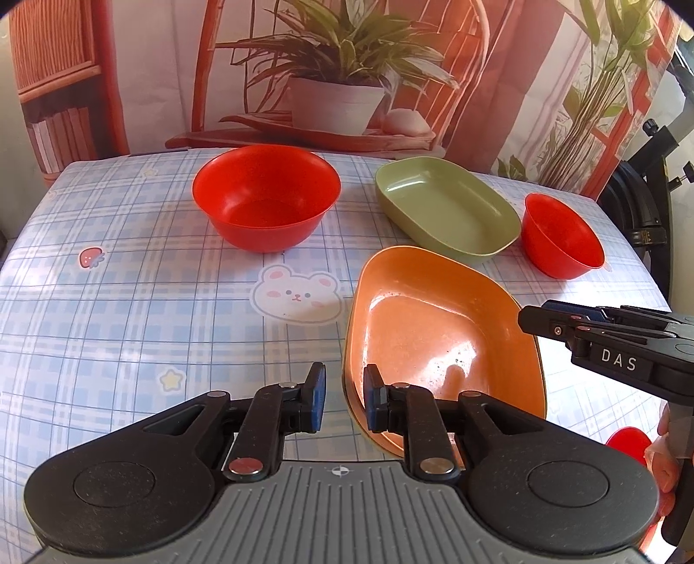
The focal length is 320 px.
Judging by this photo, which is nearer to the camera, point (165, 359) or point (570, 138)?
point (165, 359)

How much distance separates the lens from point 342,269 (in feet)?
0.868

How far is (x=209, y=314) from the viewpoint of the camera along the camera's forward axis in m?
0.219

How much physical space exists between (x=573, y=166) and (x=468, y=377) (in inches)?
26.00

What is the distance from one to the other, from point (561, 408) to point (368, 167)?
336mm

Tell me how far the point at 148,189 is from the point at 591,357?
0.397 metres

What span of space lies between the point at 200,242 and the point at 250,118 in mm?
270

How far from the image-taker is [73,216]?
25.1 cm

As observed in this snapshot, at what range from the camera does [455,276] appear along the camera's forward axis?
219mm

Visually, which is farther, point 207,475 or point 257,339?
point 257,339

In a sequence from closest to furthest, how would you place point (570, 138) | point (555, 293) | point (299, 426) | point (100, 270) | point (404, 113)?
point (299, 426) → point (100, 270) → point (555, 293) → point (404, 113) → point (570, 138)

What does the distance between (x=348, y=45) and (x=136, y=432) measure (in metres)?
0.470

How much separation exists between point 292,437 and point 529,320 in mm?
168

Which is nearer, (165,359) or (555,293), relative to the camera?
(165,359)

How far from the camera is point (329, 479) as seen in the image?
0.184 feet

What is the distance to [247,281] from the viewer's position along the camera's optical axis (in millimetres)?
242

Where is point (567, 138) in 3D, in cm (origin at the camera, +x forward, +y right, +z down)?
(49.6, 47.5, -32.1)

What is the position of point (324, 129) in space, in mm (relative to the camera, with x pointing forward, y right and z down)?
(450, -24, -248)

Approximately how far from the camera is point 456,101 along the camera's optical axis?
1.451 feet

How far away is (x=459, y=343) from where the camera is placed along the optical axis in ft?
0.690

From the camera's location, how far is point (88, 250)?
230 mm

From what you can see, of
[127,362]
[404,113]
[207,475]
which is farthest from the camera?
[404,113]

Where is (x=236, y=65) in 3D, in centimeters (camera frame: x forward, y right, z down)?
(34.3, -14.1, -30.7)
